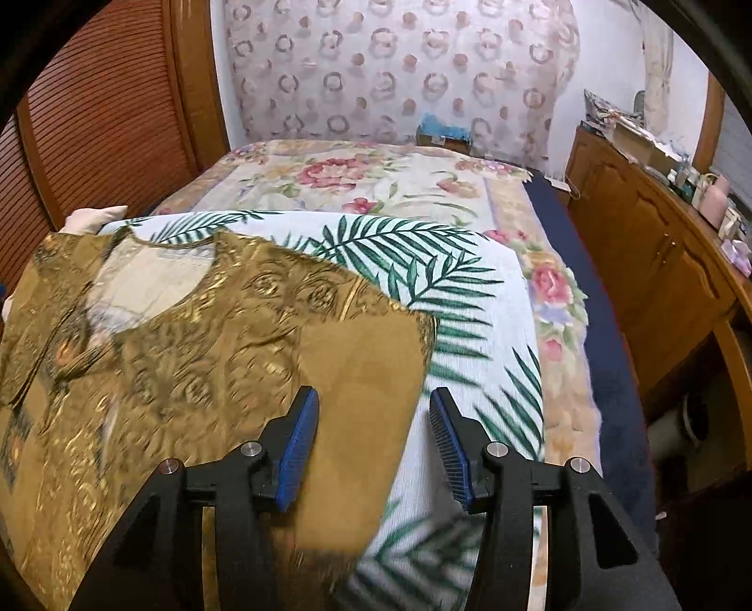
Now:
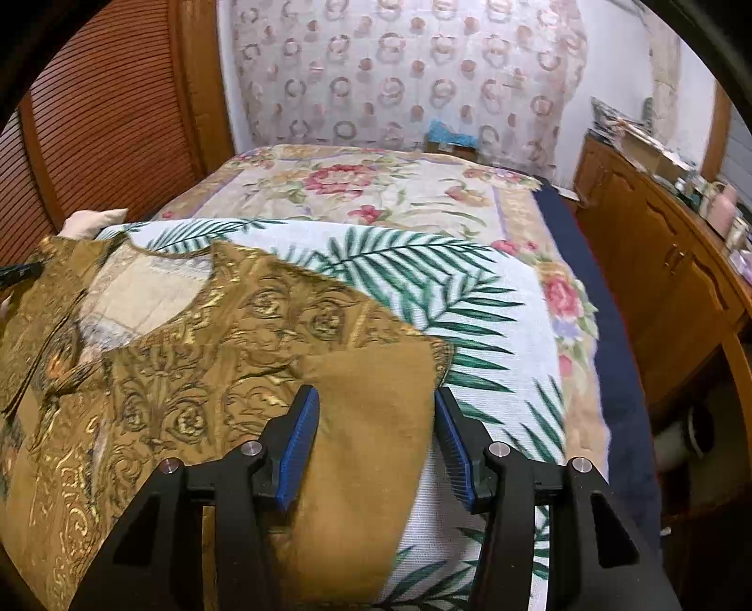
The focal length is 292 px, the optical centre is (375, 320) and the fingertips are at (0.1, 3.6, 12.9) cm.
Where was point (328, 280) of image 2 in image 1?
[323, 262]
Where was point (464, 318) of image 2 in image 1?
[446, 294]
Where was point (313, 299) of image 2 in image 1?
[309, 279]
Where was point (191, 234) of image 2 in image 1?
[193, 226]
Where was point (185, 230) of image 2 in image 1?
[187, 222]
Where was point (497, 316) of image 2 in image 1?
[478, 292]
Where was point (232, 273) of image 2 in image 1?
[234, 259]
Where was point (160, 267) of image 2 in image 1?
[165, 257]
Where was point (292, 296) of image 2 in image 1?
[290, 277]
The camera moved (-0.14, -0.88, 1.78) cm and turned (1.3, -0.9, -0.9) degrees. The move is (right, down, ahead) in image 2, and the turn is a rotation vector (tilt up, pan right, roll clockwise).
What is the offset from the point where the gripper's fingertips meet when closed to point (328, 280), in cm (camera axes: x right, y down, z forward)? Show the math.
Same point in image 1: (323, 262)
Lens distortion: small
With the camera's turn undone = (323, 262) rotated by (-1.3, 0.9, 0.9) degrees = (329, 268)
Disparity in y = 268 - 280 = -12 px
Pixels from centre = 268 - 320 = -52 px
Depth = (focal length · move down - pixels from centre · move ahead) / disparity = (292 · (-0.88) - (-52) · 1.78) / (-12) = (-256.96 - (-92.56)) / (-12) = -164.4 / (-12) = 13.7 cm
Right of the camera = (x - centre x) · depth / focal length = (328 - 375) · 13.7 / 292 = -2.2 cm
Down from the camera = (y - centre y) · depth / focal length = (280 - 320) · 13.7 / 292 = -1.9 cm
From the fingertips = (right, down, depth) - fingertips = (-2.2, -1.9, 13.7) - (0.1, 3.6, 12.9) = (-2.3, -5.5, 0.8) cm
Between the fingers? no
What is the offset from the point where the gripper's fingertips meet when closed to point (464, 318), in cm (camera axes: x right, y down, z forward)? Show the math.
Same point in image 1: (446, 294)
Lens distortion: small
With the camera's turn undone = (446, 294) rotated by (-1.3, 0.9, 0.9) degrees = (451, 302)
Disparity in y = 302 - 318 = -16 px
Pixels from centre = 302 - 320 = -18 px
Depth = (focal length · move down - pixels from centre · move ahead) / disparity = (292 · (-0.88) - (-18) · 1.78) / (-16) = (-256.96 - (-32.04)) / (-16) = -224.92 / (-16) = 14.1 cm
Right of the camera = (x - centre x) · depth / focal length = (464 - 375) · 14.1 / 292 = 4.3 cm
Down from the camera = (y - centre y) · depth / focal length = (318 - 320) · 14.1 / 292 = -0.1 cm
From the fingertips = (right, down, depth) - fingertips = (4.3, -0.1, 14.1) - (0.1, 3.6, 12.9) = (4.2, -3.7, 1.2) cm
Between the fingers? no
